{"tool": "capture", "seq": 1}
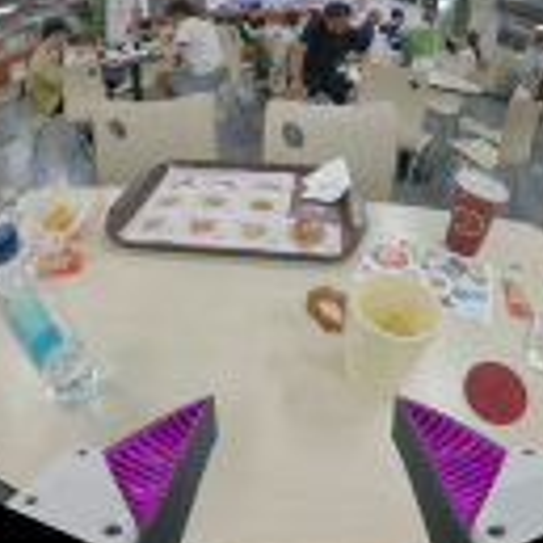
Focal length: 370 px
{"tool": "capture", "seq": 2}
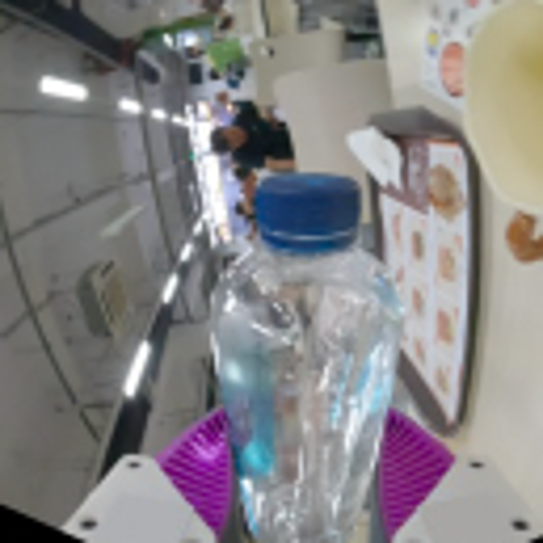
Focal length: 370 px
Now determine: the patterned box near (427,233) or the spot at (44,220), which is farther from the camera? The spot at (44,220).
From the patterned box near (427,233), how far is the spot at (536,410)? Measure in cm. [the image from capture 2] 25.0 cm.
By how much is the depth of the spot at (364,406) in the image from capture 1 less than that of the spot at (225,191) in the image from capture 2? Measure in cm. 753.7 cm.
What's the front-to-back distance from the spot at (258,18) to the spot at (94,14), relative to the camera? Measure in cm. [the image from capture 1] 136.9 cm.
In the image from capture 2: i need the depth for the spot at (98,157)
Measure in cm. 534.3 cm.
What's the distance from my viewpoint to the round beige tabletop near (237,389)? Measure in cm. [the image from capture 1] 37.2 cm.
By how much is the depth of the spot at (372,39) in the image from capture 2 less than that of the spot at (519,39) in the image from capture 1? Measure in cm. 286.4 cm.
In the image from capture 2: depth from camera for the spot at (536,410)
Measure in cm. 24.9 cm.
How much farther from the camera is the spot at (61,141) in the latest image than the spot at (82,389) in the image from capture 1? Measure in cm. 390.5 cm.
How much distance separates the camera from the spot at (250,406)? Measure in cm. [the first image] 35.7 cm.
